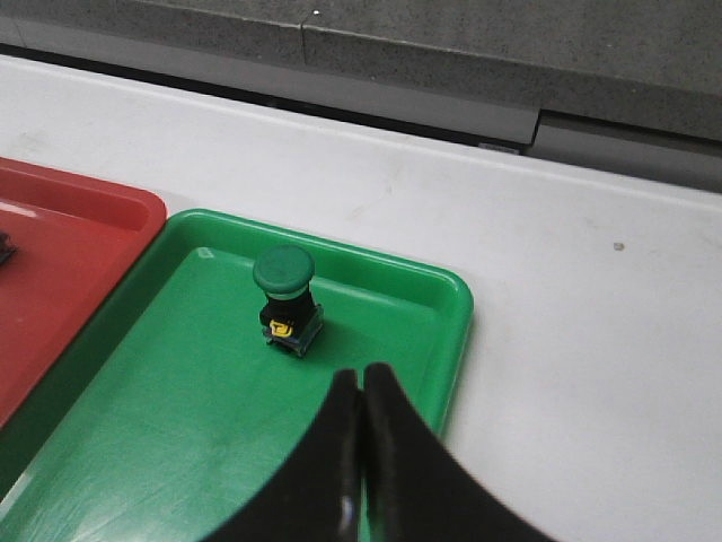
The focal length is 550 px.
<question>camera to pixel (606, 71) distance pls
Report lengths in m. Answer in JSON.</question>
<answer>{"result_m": 0.456}</answer>
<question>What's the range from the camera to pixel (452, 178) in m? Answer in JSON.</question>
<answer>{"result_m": 0.518}</answer>
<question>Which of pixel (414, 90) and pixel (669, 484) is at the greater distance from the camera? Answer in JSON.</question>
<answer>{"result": "pixel (414, 90)"}</answer>
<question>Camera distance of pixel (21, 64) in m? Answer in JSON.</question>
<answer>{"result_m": 0.640}</answer>
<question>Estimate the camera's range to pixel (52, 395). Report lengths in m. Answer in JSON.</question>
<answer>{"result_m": 0.349}</answer>
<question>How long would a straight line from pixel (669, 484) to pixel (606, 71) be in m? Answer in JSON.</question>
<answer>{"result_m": 0.312}</answer>
